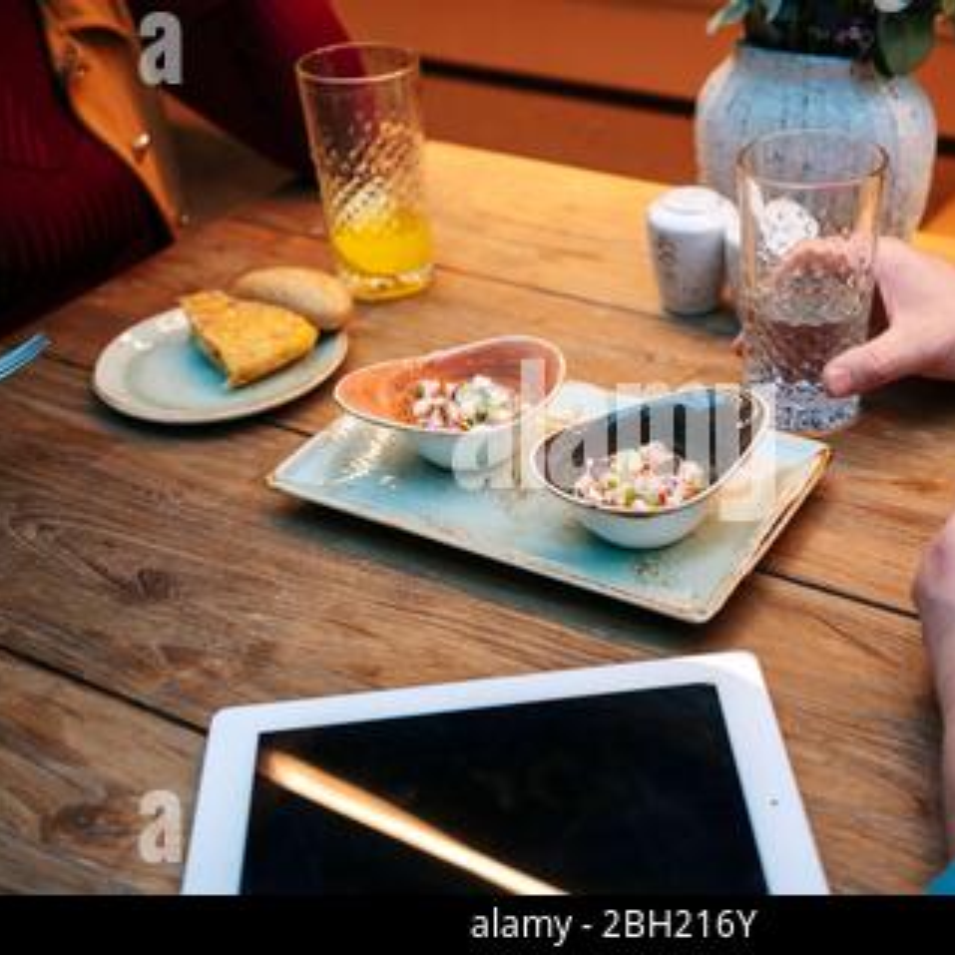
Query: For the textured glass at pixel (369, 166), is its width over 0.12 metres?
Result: no
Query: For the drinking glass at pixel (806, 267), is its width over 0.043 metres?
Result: yes
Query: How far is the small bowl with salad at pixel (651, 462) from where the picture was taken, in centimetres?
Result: The camera is 89.6 centimetres from the small bowl with salad at pixel (651, 462).
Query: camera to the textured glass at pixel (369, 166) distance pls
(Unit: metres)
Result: Roughly 1.137 metres.
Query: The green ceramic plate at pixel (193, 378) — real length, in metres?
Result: I make the green ceramic plate at pixel (193, 378) about 0.131 metres.
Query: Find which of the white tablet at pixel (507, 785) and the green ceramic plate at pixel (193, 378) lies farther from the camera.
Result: The green ceramic plate, it's more distant.
